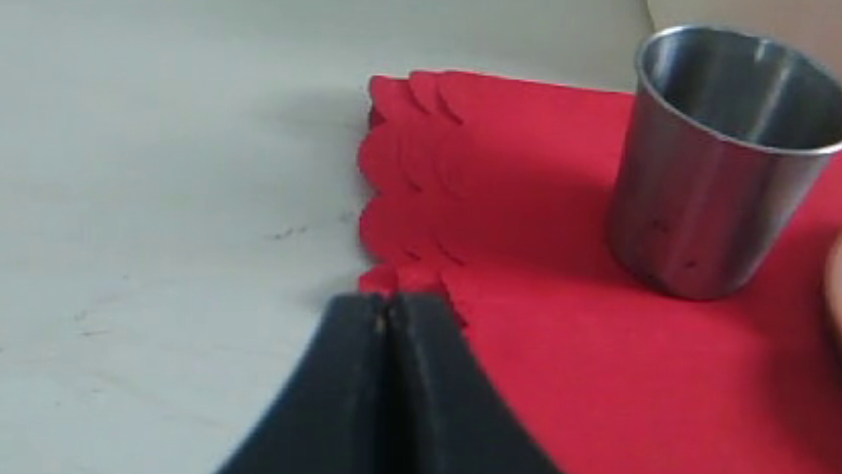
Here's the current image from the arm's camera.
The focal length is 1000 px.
Prompt: On which side should I place a label so it sits over the cup, left or right?
Response: Right

Prompt: Turning the picture 90 degrees anticlockwise into portrait, which half would hold the cup, the bottom or top?
Response: Top

